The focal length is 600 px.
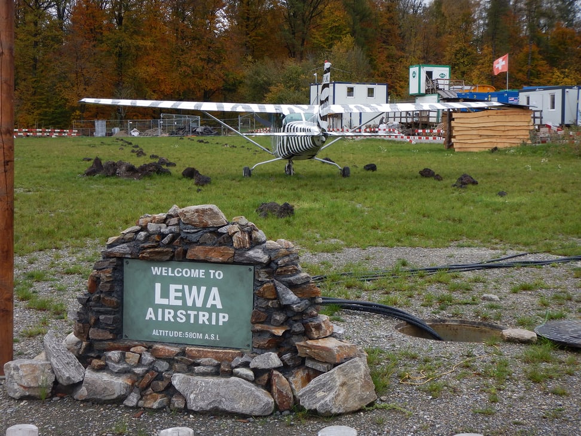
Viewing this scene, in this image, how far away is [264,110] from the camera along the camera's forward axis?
71.8 ft

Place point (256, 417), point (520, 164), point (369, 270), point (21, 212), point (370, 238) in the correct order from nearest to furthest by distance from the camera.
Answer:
point (256, 417) → point (369, 270) → point (370, 238) → point (21, 212) → point (520, 164)

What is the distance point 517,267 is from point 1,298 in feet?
23.1

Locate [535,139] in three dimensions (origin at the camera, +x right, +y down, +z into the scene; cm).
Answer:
(1290, -412, 3162)

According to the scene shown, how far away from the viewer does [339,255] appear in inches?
384

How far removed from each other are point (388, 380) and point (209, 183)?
1318 cm

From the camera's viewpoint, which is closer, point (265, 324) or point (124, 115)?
point (265, 324)

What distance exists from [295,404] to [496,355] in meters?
2.09

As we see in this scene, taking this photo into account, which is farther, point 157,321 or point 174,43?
point 174,43

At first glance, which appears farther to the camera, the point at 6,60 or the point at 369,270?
the point at 369,270

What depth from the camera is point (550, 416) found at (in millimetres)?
4305

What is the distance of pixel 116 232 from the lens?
11.1m

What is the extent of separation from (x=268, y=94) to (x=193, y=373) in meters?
63.8

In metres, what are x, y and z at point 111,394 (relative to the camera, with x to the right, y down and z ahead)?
(-1.37, 1.35, 4.61)

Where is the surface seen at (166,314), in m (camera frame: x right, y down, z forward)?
(-1.02, 0.79, 4.94)

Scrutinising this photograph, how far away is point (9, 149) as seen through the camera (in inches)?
201

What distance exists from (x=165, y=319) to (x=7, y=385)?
4.27 ft

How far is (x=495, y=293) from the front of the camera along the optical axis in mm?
7723

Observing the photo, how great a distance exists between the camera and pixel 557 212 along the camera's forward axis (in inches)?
520

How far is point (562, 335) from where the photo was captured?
5.90 meters

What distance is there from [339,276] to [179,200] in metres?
6.90

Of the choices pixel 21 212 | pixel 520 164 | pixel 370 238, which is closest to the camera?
pixel 370 238

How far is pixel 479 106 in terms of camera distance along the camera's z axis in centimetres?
2208
